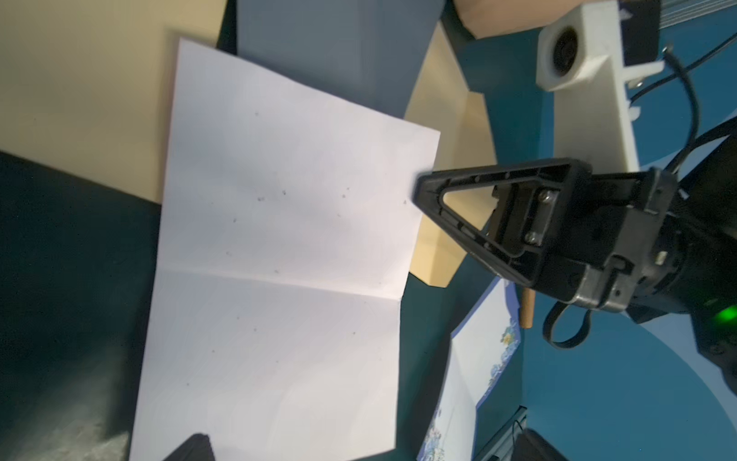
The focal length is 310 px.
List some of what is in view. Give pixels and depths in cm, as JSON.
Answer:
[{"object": "tan envelope", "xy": [63, 77], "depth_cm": 10.7}]

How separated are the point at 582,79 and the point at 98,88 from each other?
0.211 metres

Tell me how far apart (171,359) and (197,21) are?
0.139 meters

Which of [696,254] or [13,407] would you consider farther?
[696,254]

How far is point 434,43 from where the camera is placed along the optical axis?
300mm

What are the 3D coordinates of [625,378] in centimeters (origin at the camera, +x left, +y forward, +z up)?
(-45.3, 52.5, -24.5)

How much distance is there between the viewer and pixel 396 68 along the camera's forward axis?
0.804ft

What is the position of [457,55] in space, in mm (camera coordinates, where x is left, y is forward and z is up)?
(-94, 342, 171)

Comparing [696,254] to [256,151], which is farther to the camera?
[696,254]

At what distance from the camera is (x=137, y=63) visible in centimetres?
12.3

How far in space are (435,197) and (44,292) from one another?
16.1 cm

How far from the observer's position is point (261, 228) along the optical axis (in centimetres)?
15.5

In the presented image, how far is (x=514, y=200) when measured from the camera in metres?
0.166

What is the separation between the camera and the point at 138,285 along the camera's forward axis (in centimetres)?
12.2

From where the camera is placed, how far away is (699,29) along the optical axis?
1.758 feet

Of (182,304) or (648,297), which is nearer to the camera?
(182,304)

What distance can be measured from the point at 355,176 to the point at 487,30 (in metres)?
0.256

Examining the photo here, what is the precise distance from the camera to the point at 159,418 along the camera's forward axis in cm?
12.6
